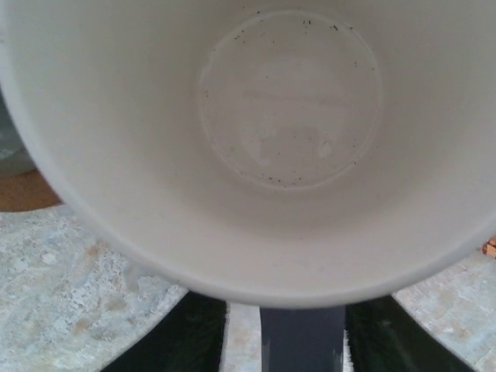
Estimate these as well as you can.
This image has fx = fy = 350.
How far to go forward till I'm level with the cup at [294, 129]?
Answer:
about 0.050 metres
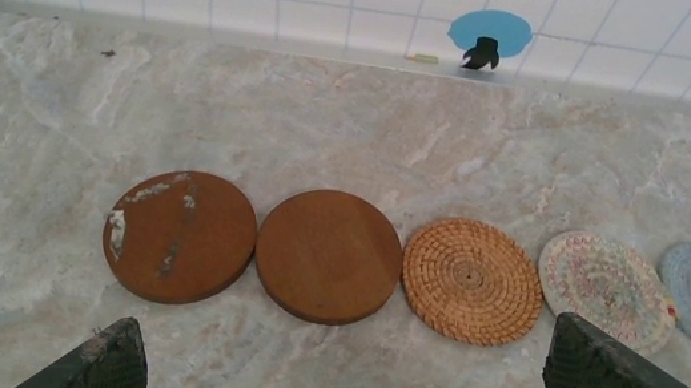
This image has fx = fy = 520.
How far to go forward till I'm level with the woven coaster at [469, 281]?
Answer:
about 0.237 metres
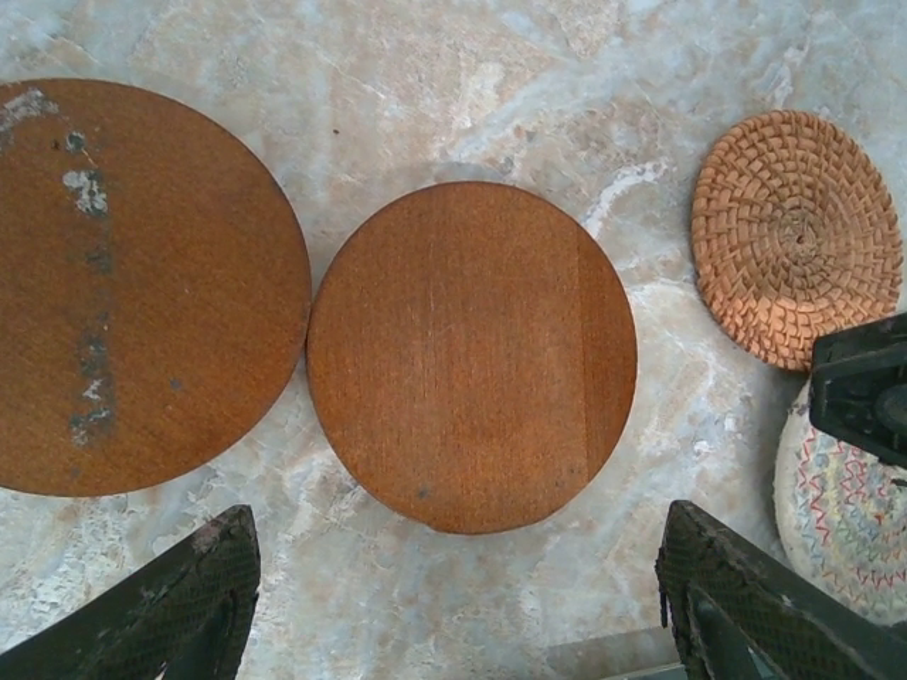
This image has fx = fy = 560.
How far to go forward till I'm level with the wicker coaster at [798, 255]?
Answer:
about 0.143 metres
